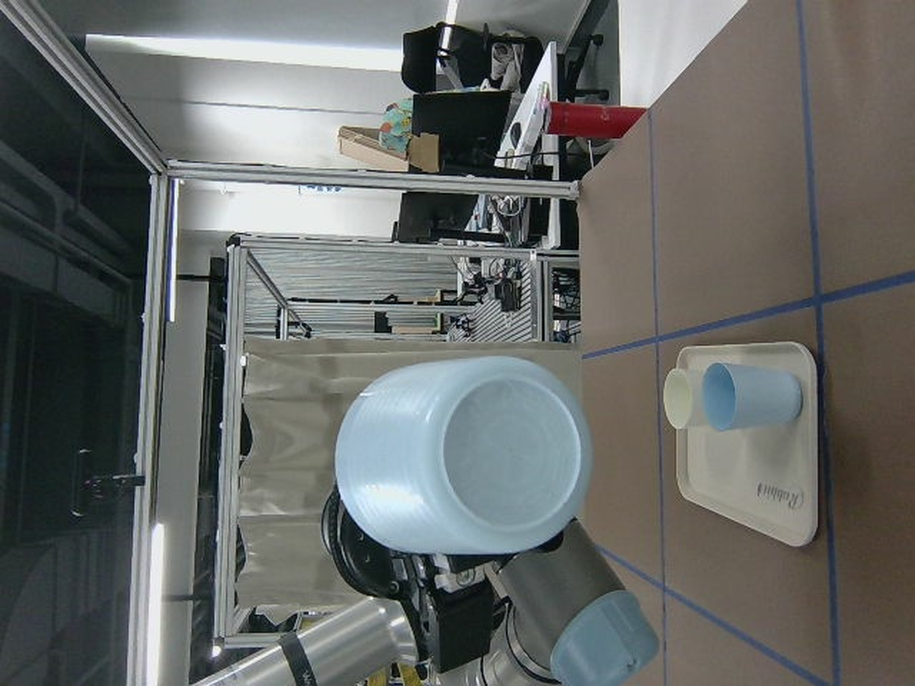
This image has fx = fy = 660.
(1) Please work out how wide the blue cup is. Tell me briefly.
Solution: Roughly 63mm.
(2) the depth at the blue cup? Answer in a sentence.
Solution: I'd estimate 695mm.
